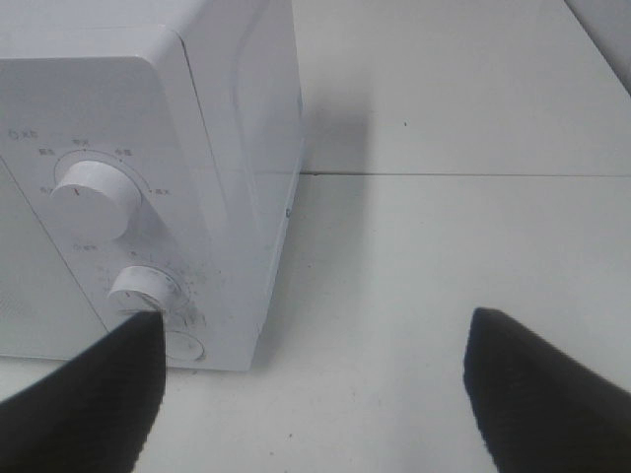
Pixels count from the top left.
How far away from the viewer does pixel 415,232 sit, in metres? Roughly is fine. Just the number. 0.46
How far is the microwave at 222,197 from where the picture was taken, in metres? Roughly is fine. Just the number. 0.28
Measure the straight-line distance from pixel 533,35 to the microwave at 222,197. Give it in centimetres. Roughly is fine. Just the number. 67
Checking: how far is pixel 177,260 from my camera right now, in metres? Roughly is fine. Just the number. 0.27
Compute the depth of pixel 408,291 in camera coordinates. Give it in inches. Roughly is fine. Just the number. 16
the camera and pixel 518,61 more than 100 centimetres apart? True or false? False.
